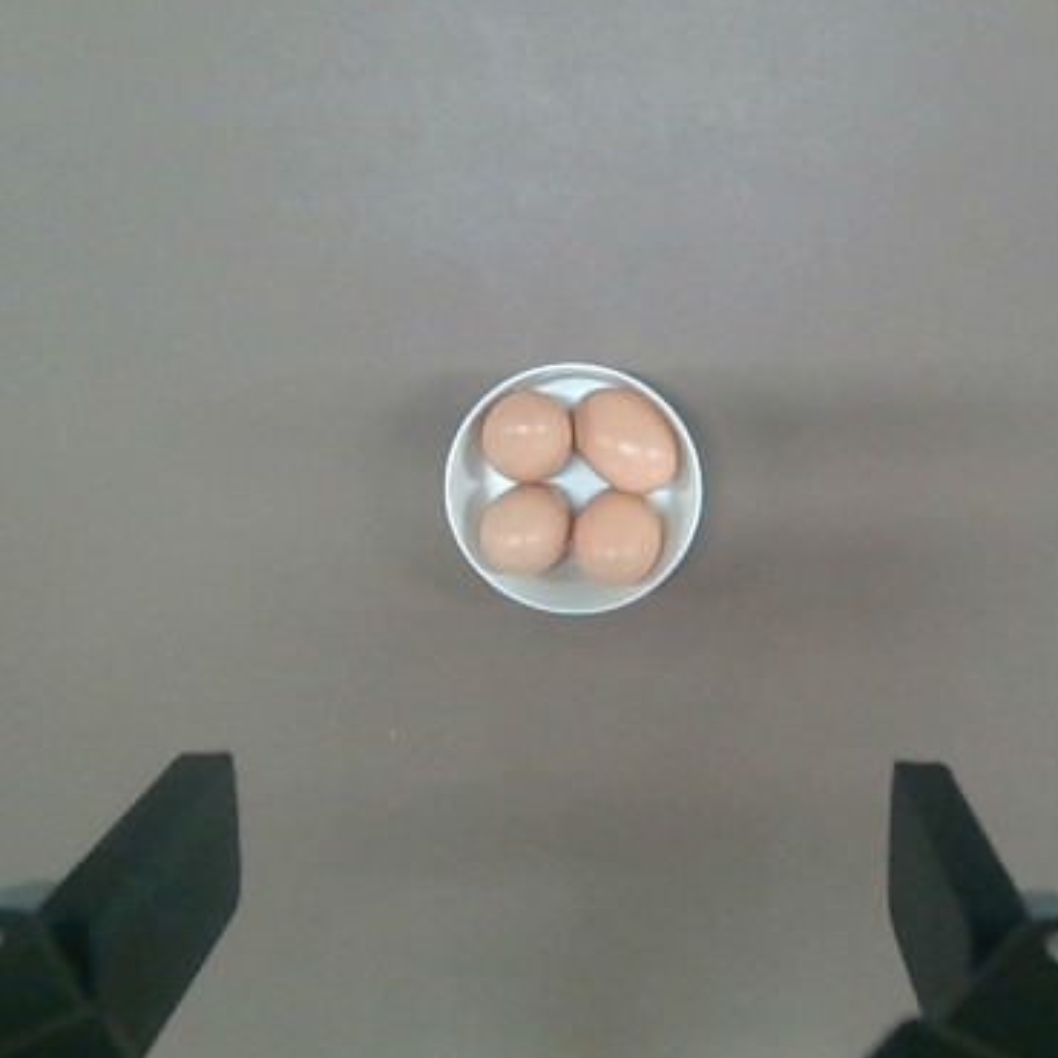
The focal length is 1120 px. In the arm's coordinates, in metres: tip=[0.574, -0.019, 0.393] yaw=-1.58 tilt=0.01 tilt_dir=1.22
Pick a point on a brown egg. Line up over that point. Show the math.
Brown egg: pixel (625, 438)
Where the gripper would land: (625, 426)
Error right in the picture ≈ 0.000 m
Error up in the picture ≈ -0.006 m
Picture right, in the arm's axes = (cos(yaw), sin(yaw)) = (cos(-1.58), sin(-1.58)) = (-0.009, -1.000)
Picture up, in the arm's axes = (-sin(yaw), cos(yaw)) = (1.000, -0.009)
Move = error right × picture right + error up × picture up = 0.000 × (-0.009, -1.000) + (-0.006) × (1.000, -0.009) = (-0.006, 0.000) m
Target = tip + move = (0.574, -0.019) + (-0.006, 0.000) = (0.568, -0.019) m
Distance to move = √((-0.006)² + 0.000²) = 0.006 m
Lined up before the move (within 0.02 m)? 0.006 < 0.02, so yes
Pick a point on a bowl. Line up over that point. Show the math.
Bowl: pixel (472, 481)
Where the gripper would land: (625, 426)
Error right in the picture ≈ -0.074 m
Error up in the picture ≈ -0.028 m
Picture right, in the arm's axes = (cos(yaw), sin(yaw)) = (cos(-1.58), sin(-1.58)) = (-0.009, -1.000)
Picture up, in the arm's axes = (-sin(yaw), cos(yaw)) = (1.000, -0.009)
Move = error right × picture right + error up × picture up = -0.074 × (-0.009, -1.000) + (-0.028) × (1.000, -0.009) = (-0.027, 0.074) m
Target = tip + move = (0.574, -0.019) + (-0.027, 0.074) = (0.547, 0.055) m
Distance to move = √((-0.027)² + 0.074²) = 0.079 m
Lined up before the move (within 0.02 m)? 0.079 ≥ 0.02, so no
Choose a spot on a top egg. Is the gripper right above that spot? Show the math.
Top egg: pixel (530, 424)
Where the gripper would land: (625, 426)
Error right in the picture ≈ -0.043 m
Error up in the picture ≈ 0.003 m
Picture right, in the arm's axes = (cos(yaw), sin(yaw)) = (cos(-1.58), sin(-1.58)) = (-0.009, -1.000)
Picture up, in the arm's axes = (-sin(yaw), cos(yaw)) = (1.000, -0.009)
Move = error right × picture right + error up × picture up = -0.043 × (-0.009, -1.000) + 0.003 × (1.000, -0.009) = (0.003, 0.043) m
Target = tip + move = (0.574, -0.019) + (0.003, 0.043) = (0.577, 0.024) m
Distance to move = √(0.003² + 0.043²) = 0.043 m
Lined up (within 0.02 m)? 0.043 ≥ 0.02, so no
